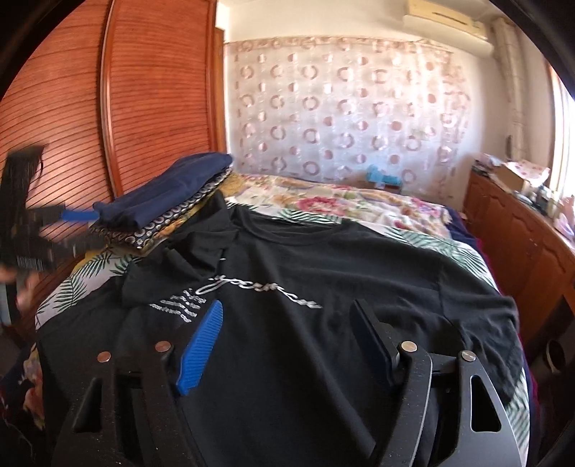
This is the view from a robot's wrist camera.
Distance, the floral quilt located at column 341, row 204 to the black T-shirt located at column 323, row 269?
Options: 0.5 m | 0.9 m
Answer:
0.9 m
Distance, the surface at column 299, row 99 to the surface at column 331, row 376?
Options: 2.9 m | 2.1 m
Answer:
2.1 m
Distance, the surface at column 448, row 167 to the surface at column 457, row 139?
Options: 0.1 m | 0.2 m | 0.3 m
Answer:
0.3 m
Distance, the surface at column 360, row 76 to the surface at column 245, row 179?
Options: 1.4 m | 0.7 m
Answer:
1.4 m
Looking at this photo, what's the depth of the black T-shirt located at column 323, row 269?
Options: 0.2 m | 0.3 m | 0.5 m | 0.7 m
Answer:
0.3 m
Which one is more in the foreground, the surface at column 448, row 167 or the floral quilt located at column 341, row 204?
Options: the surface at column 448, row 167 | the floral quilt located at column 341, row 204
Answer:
the floral quilt located at column 341, row 204
